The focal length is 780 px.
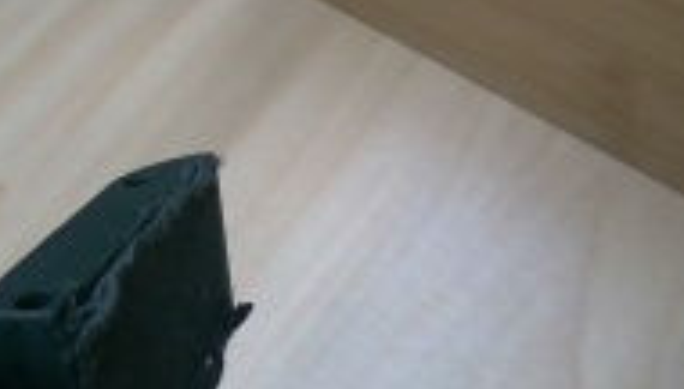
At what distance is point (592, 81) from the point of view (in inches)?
6.06

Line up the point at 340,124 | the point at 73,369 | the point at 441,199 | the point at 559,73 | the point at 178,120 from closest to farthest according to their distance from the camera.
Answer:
the point at 73,369 < the point at 559,73 < the point at 441,199 < the point at 340,124 < the point at 178,120

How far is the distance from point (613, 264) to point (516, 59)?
0.165ft

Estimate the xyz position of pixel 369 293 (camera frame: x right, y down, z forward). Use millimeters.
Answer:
(7, 23, 182)

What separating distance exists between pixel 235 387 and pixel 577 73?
0.338 feet

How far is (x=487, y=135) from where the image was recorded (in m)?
0.194

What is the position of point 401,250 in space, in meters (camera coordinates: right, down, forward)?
(0.015, 0.013, 0.185)

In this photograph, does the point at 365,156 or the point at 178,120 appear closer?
the point at 365,156

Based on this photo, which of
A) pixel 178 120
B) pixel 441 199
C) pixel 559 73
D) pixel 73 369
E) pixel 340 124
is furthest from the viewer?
pixel 178 120

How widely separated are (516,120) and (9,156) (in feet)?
0.509

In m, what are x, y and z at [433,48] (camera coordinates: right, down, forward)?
(0.024, -0.038, 0.204)

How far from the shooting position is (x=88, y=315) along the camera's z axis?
0.213ft

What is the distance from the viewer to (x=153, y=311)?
7.4cm

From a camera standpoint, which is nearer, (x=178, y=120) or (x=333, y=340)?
(x=333, y=340)

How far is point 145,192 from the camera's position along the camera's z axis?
0.081m

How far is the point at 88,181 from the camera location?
23.5cm

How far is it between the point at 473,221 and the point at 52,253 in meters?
0.124

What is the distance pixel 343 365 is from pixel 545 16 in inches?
3.41

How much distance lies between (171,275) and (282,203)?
128 millimetres

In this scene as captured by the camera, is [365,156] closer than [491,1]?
No

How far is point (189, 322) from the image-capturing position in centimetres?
8.1

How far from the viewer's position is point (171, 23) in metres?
0.260

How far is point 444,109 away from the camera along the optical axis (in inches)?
7.96
